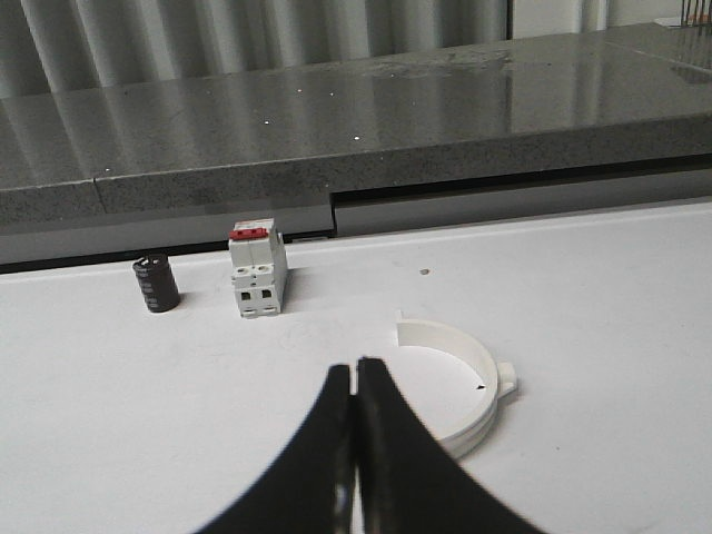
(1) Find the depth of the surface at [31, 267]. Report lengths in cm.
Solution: Close to 60.5 cm.
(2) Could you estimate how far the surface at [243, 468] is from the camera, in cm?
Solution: About 33.2 cm from the camera.
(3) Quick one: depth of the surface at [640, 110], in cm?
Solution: About 56.3 cm from the camera.
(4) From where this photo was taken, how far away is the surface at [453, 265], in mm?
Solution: Roughly 518 mm from the viewpoint.
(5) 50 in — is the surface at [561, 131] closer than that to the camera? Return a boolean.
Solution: true
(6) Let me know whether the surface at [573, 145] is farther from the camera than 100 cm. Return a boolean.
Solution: false
